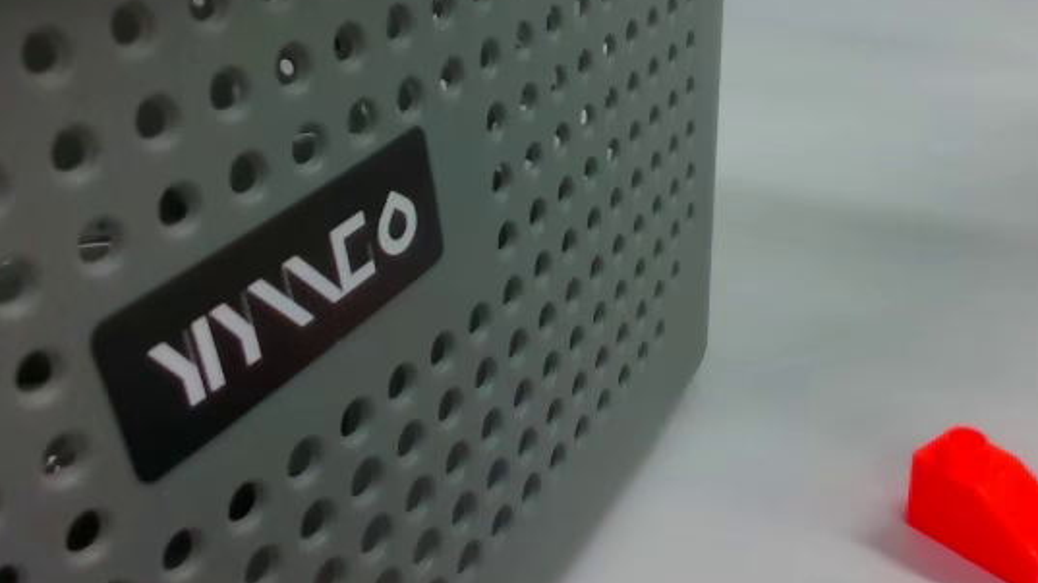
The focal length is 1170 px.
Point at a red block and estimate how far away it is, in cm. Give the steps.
Pixel: (975, 499)
Edges: (965, 557), (1021, 462)
Size in pixels = √((1021 − 965)² + (557 − 462)²) = 110 px
True size ≈ 2.3 cm
Distance = focal length × true size ÷ size in pixels = 1170 × 2.3 ÷ 110 = 24.5 cm
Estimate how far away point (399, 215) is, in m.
0.165
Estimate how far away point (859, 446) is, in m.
0.289
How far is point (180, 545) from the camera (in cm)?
14.0
